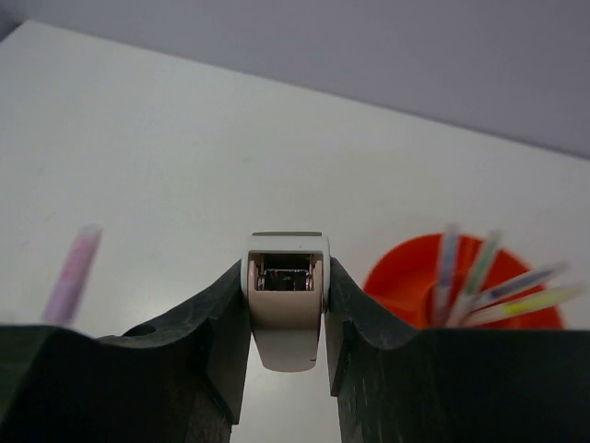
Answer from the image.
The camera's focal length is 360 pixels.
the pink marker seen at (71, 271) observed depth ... 40.6 centimetres
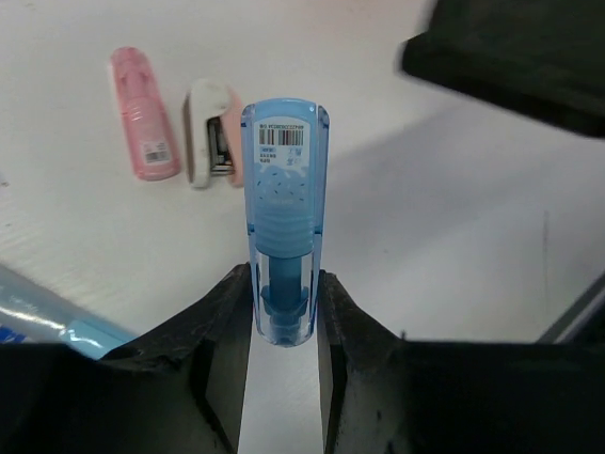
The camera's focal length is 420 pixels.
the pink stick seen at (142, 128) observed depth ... 24.9 centimetres
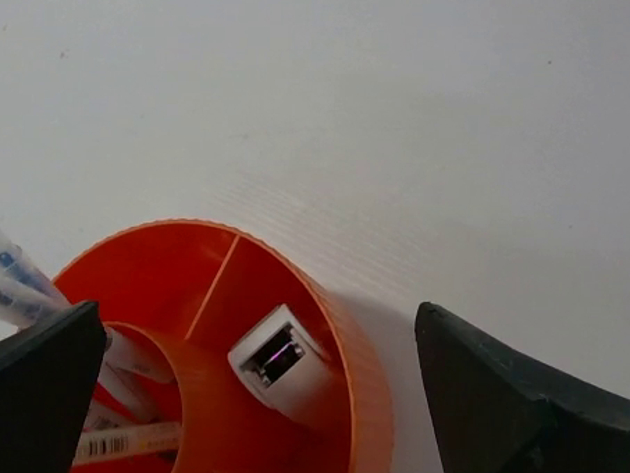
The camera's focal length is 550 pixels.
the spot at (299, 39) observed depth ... 33.2 centimetres
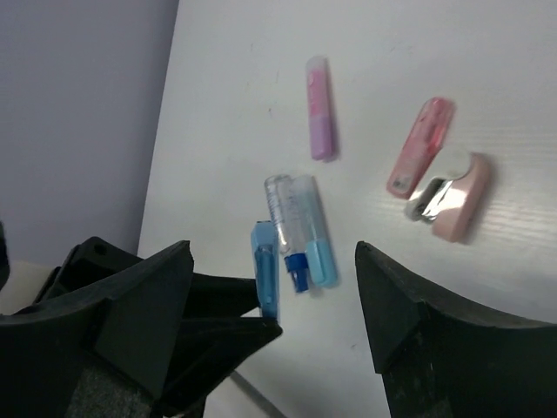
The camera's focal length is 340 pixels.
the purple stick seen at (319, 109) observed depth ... 35.2 centimetres
